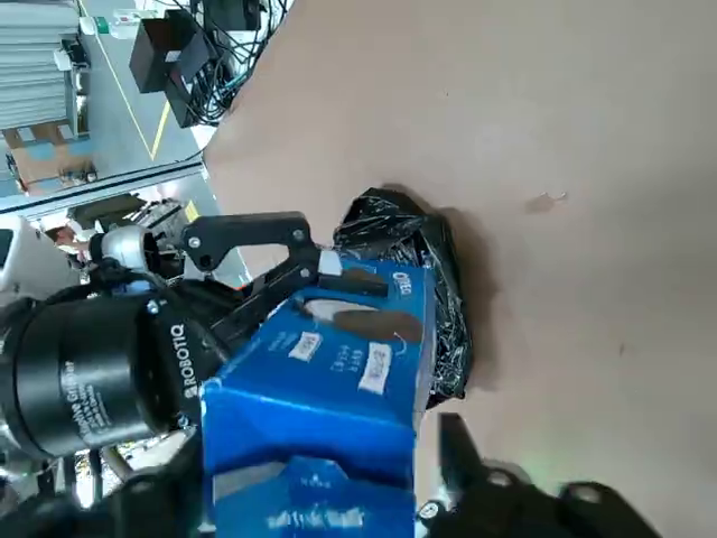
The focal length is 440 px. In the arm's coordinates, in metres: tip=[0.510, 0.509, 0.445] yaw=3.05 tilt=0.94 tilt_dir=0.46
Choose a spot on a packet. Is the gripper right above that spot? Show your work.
Packet: pixel (324, 404)
Where the gripper would land: (713, 164)
Offset right in the image ≈ 0.030 m (measured in the arm's xy plane; from this camera angle, the point appears left of the landing spot)
Offset up in the image ≈ 0.054 m (measured in the arm's xy plane; from this camera angle, the point appears below the landing spot)
Image right, in the arm's axes = (cos(yaw), sin(yaw)) = (cos(3.05), sin(3.05)) = (-0.996, 0.091)
Image up, in the arm's axes = (-sin(yaw), cos(yaw)) = (-0.091, -0.996)
Move = offset right · image right + offset up · image up = 0.030 · (-0.996, 0.091) + 0.054 · (-0.091, -0.996) = (-0.035, -0.051) m
Target = tip + move = (0.510, 0.509) + (-0.035, -0.051) = (0.475, 0.458) m
Length of the move = √((-0.035)² + (-0.051)²) = 0.062 m
Lined up (within 0.02 m)? 0.062 ≥ 0.02, so no
